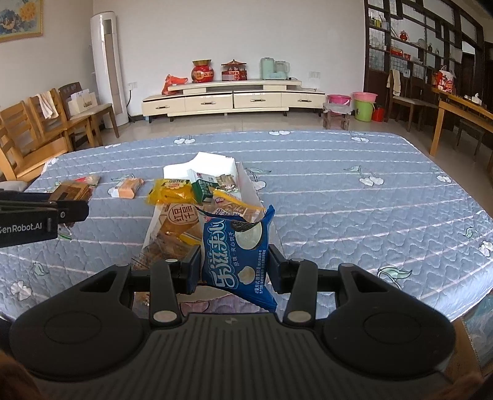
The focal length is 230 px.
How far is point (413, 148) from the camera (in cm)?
63.8
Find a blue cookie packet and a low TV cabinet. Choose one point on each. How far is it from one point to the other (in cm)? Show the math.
Blue cookie packet: at (239, 255), depth ≈ 11.7 cm
Low TV cabinet: at (231, 98), depth ≈ 239.0 cm
Difference across the image ≈ 114.6 cm
Depth difference = 239.0 − 11.7 = 227.3 cm
Distance = √(difference across the image² + depth difference²) = √(114.6² + 227.3²) = 254.6 cm
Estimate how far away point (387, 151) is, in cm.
60.1
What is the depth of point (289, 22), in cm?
203.2
